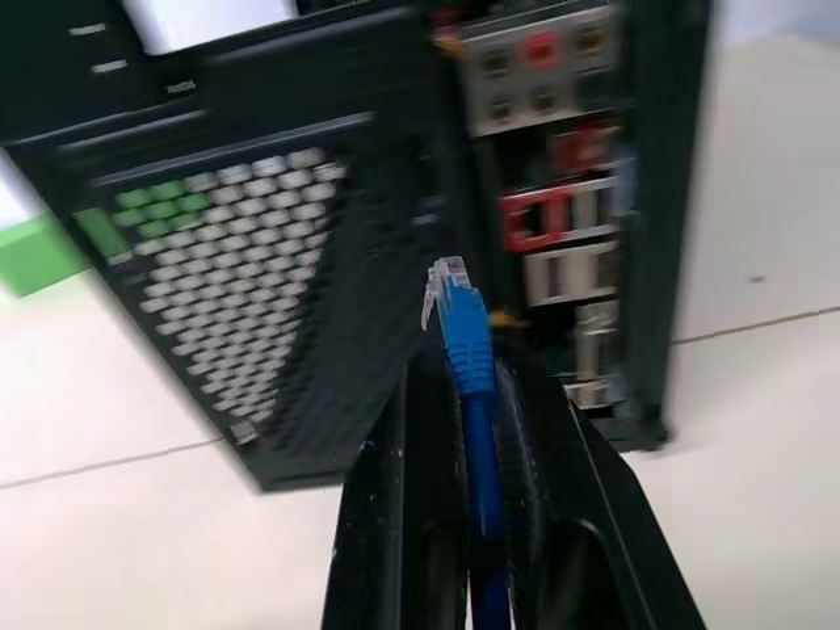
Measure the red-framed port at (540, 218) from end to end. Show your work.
True span ~ 2.0 cm
Endpoints: (504, 226), (566, 214)
Span in the image = sqrt((566 - 504)**2 + (226 - 214)**2) = 63 px
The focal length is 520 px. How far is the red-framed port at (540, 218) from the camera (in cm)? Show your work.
Distance from the camera = focal length * true span / span in the image = 520 * 2.0 / 63 = 16.5 cm
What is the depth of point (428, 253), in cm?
16.8
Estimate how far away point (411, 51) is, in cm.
12.9
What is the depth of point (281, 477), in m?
0.24
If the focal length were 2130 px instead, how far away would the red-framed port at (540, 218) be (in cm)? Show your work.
Distance from the camera = focal length * true span / span in the image = 2130 * 2.0 / 63 = 67.6 cm
